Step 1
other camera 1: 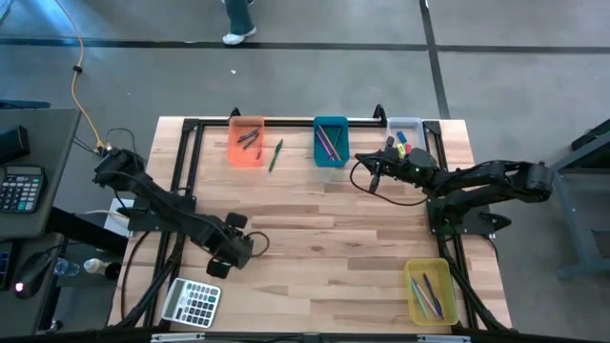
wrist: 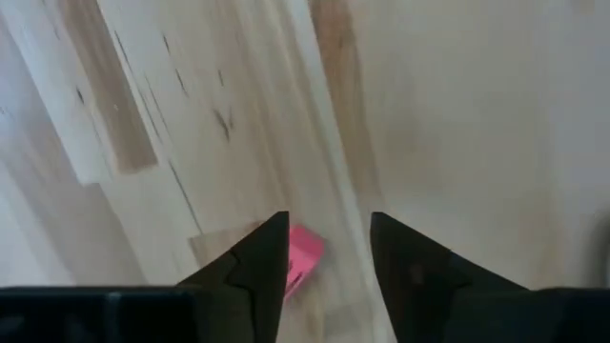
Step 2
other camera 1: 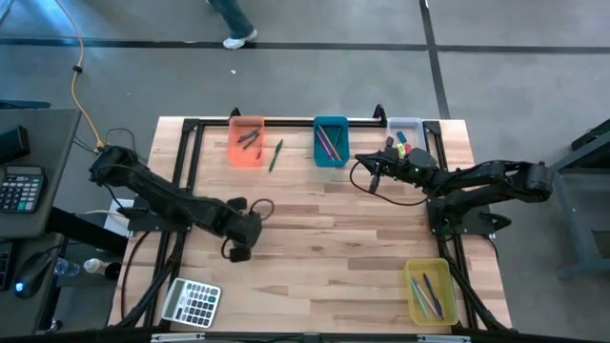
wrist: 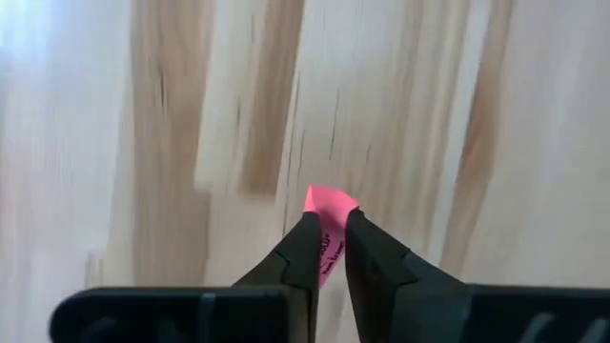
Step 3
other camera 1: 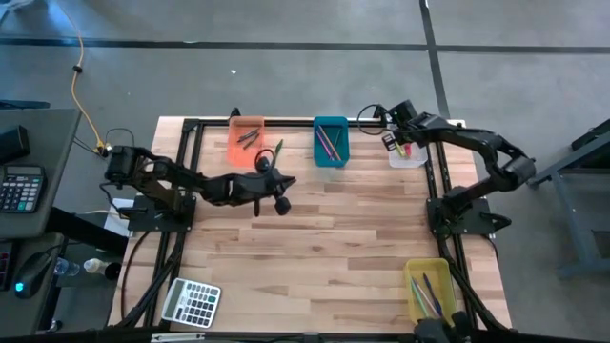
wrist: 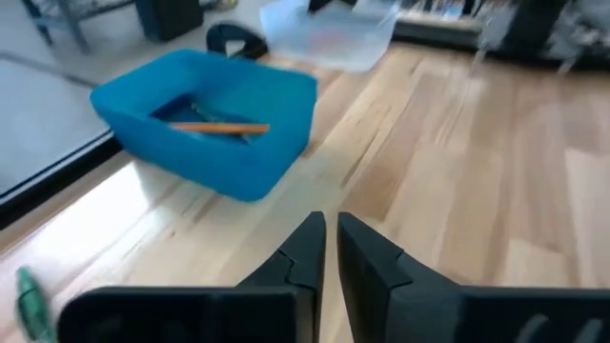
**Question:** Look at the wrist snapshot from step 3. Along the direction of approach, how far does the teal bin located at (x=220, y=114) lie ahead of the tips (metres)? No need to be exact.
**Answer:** ~0.28 metres

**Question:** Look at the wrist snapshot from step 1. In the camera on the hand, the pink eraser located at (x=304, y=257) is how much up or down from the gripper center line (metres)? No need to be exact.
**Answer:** Down 0.04 metres

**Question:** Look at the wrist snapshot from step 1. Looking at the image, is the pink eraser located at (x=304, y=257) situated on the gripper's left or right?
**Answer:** Left

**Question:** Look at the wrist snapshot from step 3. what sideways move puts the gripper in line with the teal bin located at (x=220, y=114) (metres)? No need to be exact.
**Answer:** Left 0.12 metres

